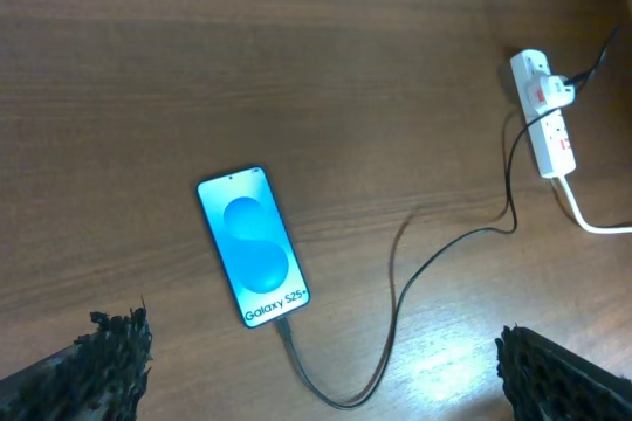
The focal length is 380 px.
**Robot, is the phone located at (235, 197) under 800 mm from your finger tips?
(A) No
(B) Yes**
(B)

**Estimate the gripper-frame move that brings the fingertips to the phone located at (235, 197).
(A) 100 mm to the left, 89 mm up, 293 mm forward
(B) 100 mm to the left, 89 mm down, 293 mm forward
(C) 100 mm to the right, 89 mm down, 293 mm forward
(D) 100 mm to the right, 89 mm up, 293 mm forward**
(B)

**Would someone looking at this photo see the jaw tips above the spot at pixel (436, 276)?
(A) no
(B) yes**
(A)

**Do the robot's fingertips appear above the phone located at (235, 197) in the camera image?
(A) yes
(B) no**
(B)

